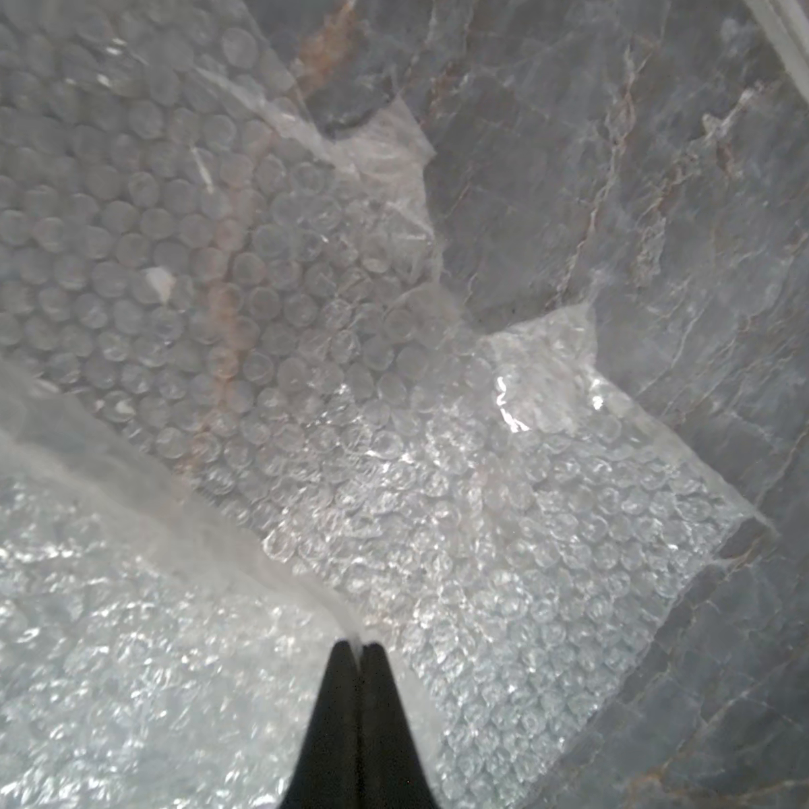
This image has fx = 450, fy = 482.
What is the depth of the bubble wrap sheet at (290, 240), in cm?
13.0
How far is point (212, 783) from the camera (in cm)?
15.6
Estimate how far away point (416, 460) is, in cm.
14.8
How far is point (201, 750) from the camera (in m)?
0.15
